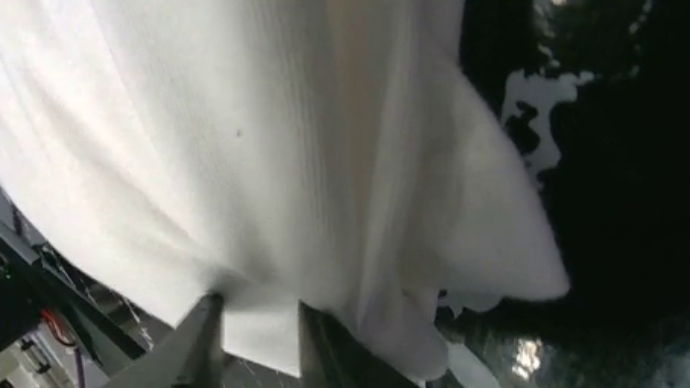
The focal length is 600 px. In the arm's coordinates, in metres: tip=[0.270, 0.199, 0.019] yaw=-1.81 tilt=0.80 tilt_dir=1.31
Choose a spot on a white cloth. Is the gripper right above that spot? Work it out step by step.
White cloth: at (192, 55)
Going straight down, the gripper lands at: (260, 307)
Offset right in the image ≈ -0.006 m
Offset up in the image ≈ 0.072 m
Image right, in the arm's axes = (cos(yaw), sin(yaw)) = (cos(-1.81), sin(-1.81)) = (-0.237, -0.972)
Image up, in the arm's axes = (-sin(yaw), cos(yaw)) = (0.972, -0.237)
Move = offset right × image right + offset up × image up = -0.006 × (-0.237, -0.972) + 0.072 × (0.972, -0.237) = (0.071, -0.011) m
New position = tip + move = (0.270, 0.199) + (0.071, -0.011) = (0.341, 0.188) m
Length of the move = √(0.071² + (-0.011)²) = 0.072 m
Lined up (within 0.02 m)? 0.072 ≥ 0.02, so no
